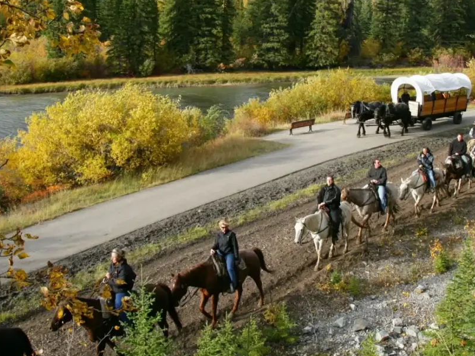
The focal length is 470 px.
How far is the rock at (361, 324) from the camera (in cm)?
876.6
